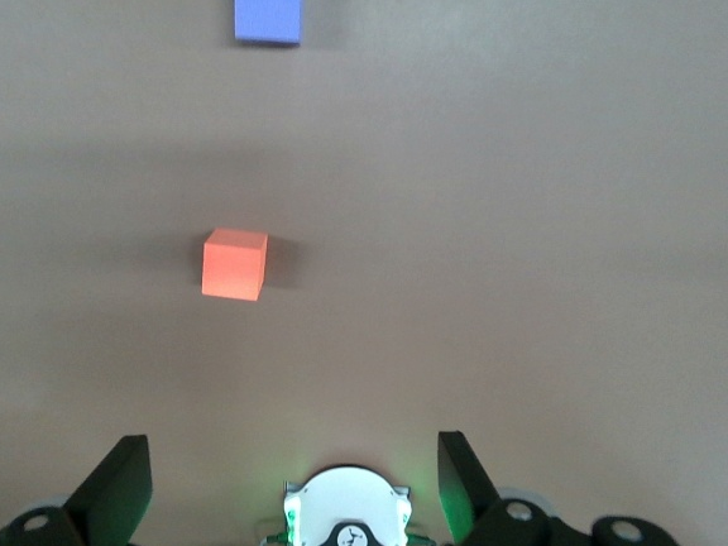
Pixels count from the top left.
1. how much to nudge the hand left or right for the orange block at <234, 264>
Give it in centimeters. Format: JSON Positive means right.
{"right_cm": -8.6}
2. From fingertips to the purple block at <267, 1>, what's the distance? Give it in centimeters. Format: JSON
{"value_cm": 40.5}
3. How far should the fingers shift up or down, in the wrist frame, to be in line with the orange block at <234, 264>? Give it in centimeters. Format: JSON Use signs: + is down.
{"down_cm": -1.4}
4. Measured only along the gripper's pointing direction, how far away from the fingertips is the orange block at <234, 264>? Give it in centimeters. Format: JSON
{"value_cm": 37.2}
